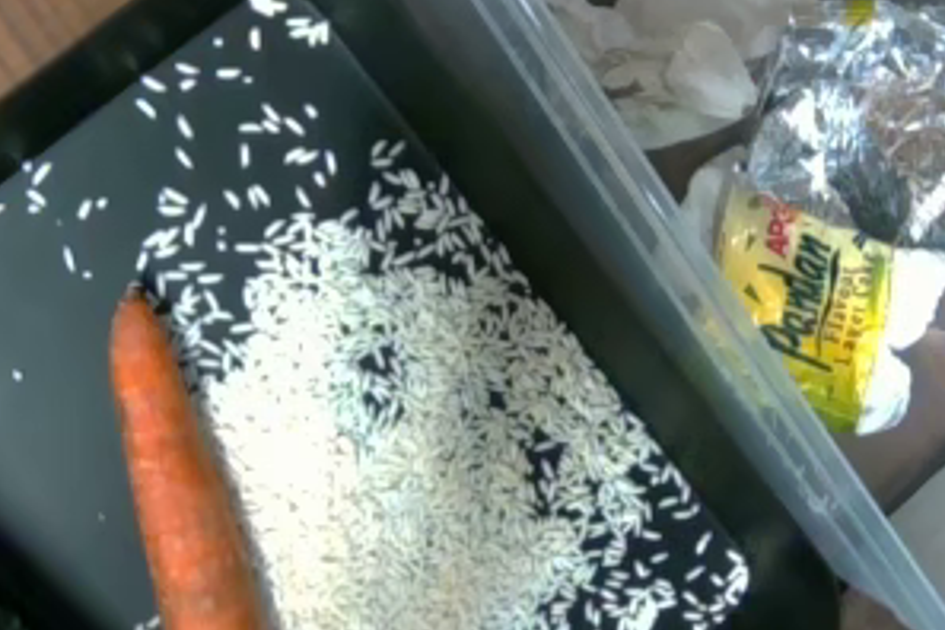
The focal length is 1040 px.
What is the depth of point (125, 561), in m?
0.289
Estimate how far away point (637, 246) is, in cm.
25.9
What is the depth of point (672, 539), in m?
0.339
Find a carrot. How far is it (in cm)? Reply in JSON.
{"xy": [195, 545], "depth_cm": 27.3}
